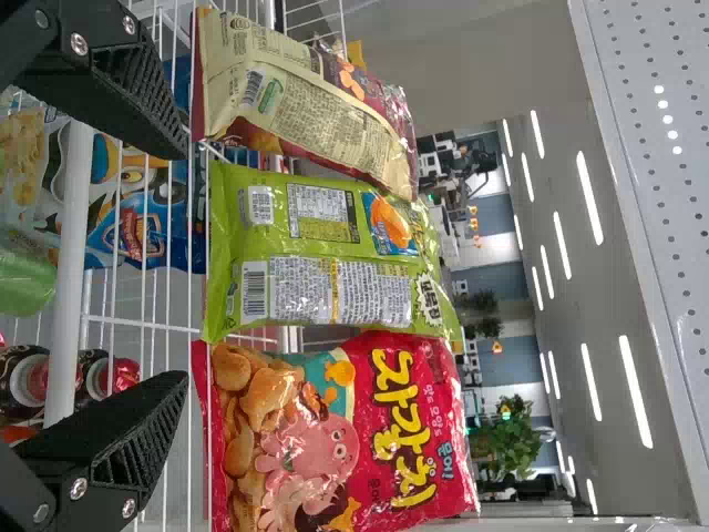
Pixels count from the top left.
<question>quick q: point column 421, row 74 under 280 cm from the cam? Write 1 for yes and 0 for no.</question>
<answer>1</answer>
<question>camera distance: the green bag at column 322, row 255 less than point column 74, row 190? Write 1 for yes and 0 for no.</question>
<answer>0</answer>
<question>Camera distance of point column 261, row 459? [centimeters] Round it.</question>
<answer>I'd estimate 32 cm.</answer>
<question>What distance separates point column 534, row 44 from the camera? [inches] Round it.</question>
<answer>Its depth is about 73 in.</answer>
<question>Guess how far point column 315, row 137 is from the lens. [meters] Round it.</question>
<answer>Maybe 0.40 m.</answer>
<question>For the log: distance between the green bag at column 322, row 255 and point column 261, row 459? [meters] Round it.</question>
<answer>About 0.17 m.</answer>
